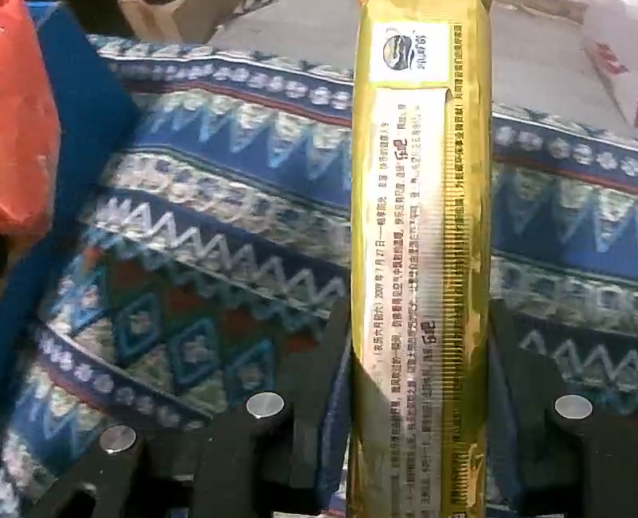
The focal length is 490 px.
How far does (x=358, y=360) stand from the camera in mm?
101

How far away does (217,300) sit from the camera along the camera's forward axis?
26.8 centimetres

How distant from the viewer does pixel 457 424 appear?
0.317 feet

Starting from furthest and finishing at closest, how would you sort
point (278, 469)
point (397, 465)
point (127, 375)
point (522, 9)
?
point (522, 9) > point (127, 375) > point (397, 465) > point (278, 469)

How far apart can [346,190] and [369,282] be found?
0.578 ft

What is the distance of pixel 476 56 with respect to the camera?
0.10m

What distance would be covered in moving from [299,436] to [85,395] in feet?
0.74

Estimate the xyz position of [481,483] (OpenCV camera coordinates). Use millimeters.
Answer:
(33, 51, 96)

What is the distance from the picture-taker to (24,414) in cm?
26.4

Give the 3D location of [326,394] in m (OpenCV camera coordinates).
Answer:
(0.001, 0.024, 0.086)

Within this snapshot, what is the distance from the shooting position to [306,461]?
0.244ft

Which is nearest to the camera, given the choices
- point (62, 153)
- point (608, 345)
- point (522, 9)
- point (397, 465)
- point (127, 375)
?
point (397, 465)

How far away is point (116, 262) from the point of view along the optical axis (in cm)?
27.6

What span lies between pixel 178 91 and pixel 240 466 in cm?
30.0

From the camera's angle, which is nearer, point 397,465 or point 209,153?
point 397,465

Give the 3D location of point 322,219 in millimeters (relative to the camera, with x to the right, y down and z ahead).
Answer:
(2, -22, 273)

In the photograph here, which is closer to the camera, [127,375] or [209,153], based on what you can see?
[127,375]

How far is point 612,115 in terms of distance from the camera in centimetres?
64.0

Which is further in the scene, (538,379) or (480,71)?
(480,71)

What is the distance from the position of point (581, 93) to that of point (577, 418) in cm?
75.8

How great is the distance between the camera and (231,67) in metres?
0.30

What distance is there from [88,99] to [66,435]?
207 millimetres

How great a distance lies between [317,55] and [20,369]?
0.71 metres
